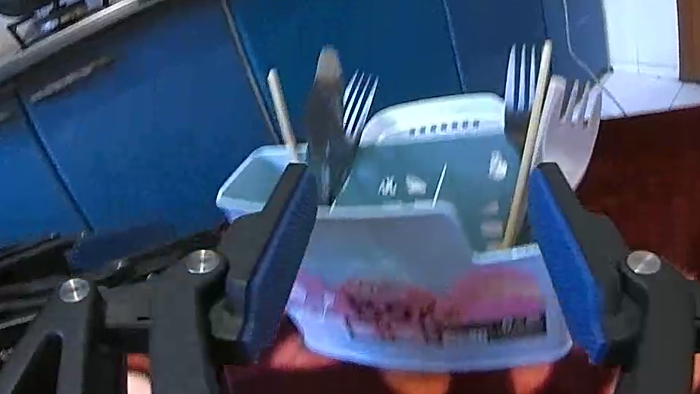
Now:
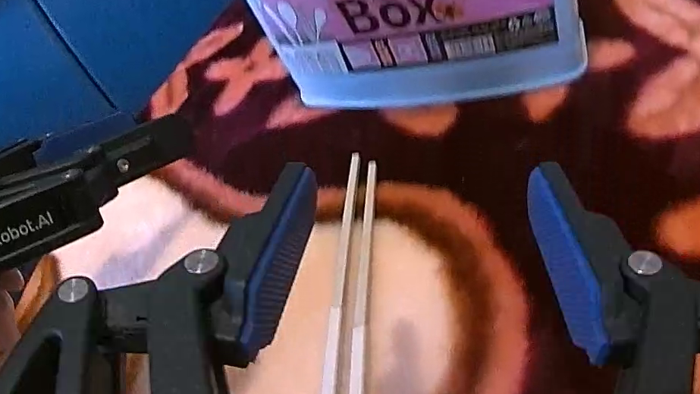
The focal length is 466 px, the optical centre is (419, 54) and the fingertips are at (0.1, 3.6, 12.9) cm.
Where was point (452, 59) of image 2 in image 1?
[447, 343]
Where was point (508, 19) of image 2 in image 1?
[502, 320]
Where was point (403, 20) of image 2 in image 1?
[405, 317]
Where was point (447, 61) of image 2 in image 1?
[443, 344]
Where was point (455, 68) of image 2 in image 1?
[450, 349]
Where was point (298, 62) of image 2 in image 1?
[305, 320]
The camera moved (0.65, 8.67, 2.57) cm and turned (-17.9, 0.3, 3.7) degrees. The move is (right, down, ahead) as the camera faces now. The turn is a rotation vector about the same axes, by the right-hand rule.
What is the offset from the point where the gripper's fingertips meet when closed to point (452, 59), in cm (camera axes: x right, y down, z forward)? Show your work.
In image 1: (447, 343)
Lens distortion: too large to triangulate
Depth by eye ≈ 25.6 cm
Right of the camera = (x - centre x) * depth / focal length = (452 - 419) * 25.6 / 466 = 1.8 cm
Down from the camera = (y - centre y) * depth / focal length = (59 - 54) * 25.6 / 466 = 0.3 cm
From the fingertips = (right, down, depth) - fingertips = (1.8, 0.3, 25.6) - (0.1, 3.6, 12.9) = (1.7, -3.3, 12.7) cm
Would closing now pinch that exact spot? no
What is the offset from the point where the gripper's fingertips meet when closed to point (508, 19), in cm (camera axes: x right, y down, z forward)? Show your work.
In image 1: (502, 320)
Lens distortion: too large to triangulate
Depth by eye ≈ 23.5 cm
Right of the camera = (x - centre x) * depth / focal length = (508 - 419) * 23.5 / 466 = 4.5 cm
Down from the camera = (y - centre y) * depth / focal length = (19 - 54) * 23.5 / 466 = -1.8 cm
From the fingertips = (right, down, depth) - fingertips = (4.5, -1.8, 23.5) - (0.1, 3.6, 12.9) = (4.4, -5.4, 10.6) cm
Would closing now pinch that exact spot? no
